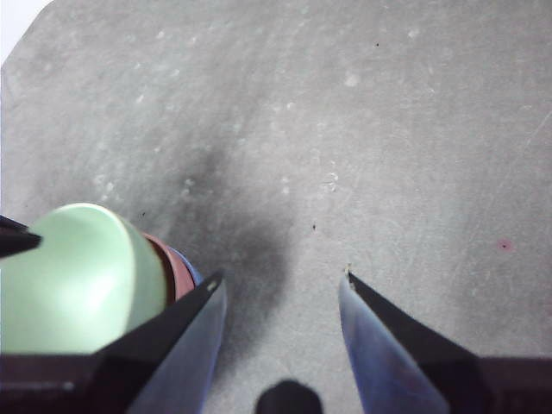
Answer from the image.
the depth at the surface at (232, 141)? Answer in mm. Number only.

461

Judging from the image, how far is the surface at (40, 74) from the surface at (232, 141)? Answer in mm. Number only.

484

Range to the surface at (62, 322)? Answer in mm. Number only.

257

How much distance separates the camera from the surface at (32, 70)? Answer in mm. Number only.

732

